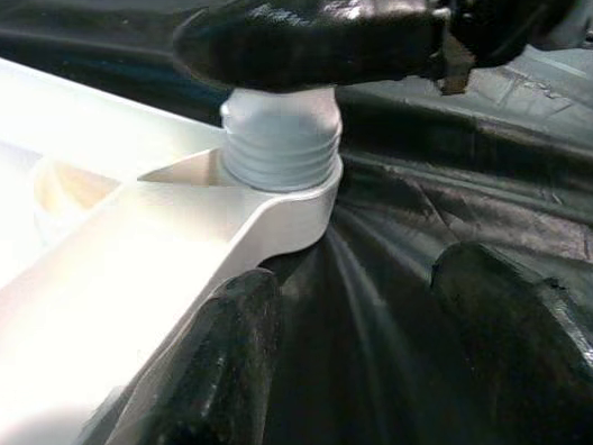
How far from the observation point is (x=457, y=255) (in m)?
0.093

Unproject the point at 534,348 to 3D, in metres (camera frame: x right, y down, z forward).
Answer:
(0.035, 0.019, 0.065)

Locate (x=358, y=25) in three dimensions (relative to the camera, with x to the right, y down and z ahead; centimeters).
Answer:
(1.6, -5.0, 11.4)

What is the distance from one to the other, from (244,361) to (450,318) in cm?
4.7

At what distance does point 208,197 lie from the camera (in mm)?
182

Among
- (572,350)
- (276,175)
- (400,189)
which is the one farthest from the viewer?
(400,189)

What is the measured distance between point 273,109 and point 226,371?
0.374 ft

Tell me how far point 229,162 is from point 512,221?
14.9 cm

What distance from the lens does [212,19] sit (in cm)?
12.3

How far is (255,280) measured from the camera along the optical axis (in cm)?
9.2

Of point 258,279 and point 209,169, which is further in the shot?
point 209,169

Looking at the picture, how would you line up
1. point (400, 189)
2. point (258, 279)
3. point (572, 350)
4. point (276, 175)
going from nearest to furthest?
1. point (572, 350)
2. point (258, 279)
3. point (276, 175)
4. point (400, 189)

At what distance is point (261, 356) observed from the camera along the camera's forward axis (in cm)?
8.0

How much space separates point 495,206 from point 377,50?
0.152 m

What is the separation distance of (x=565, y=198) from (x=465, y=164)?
0.059m

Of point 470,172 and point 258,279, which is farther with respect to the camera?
point 470,172

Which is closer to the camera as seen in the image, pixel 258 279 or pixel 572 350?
pixel 572 350

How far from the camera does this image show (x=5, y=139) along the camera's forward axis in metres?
0.216

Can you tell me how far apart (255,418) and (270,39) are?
0.294ft

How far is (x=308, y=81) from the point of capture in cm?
12.6

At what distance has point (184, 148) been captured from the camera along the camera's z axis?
7.97 inches

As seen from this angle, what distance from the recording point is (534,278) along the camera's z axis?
7.5 cm

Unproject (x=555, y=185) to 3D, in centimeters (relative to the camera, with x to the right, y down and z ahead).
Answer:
(14.8, -2.1, 25.3)
